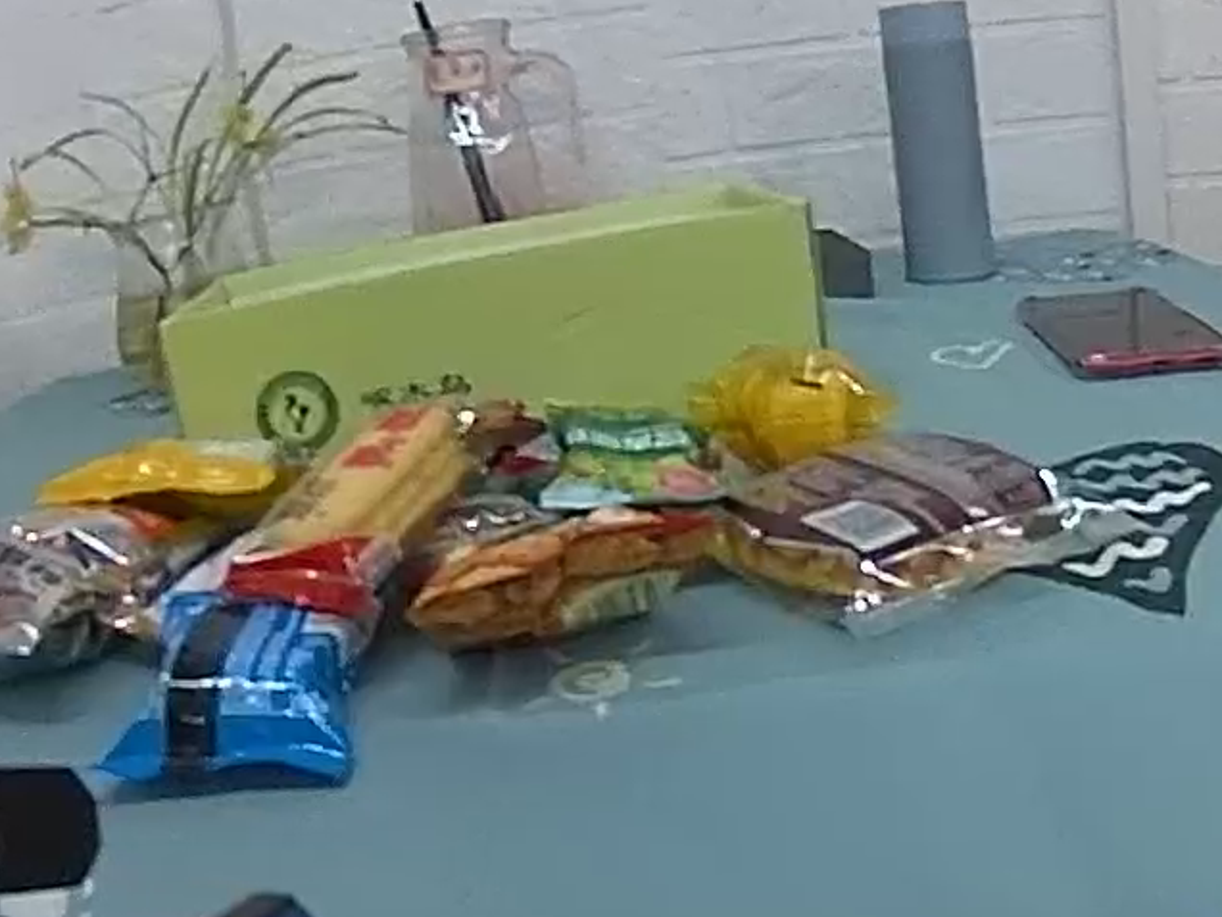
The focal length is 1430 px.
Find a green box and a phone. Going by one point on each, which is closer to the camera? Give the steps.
Green box: at (610, 304), depth ~ 58.7 cm
Phone: at (1099, 329), depth ~ 68.4 cm
Depths: 58.7 < 68.4
Answer: green box
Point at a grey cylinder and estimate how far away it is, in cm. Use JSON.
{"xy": [928, 70], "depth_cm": 87.2}
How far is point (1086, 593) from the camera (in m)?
0.404
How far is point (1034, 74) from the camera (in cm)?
103.2
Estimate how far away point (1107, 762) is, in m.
0.315
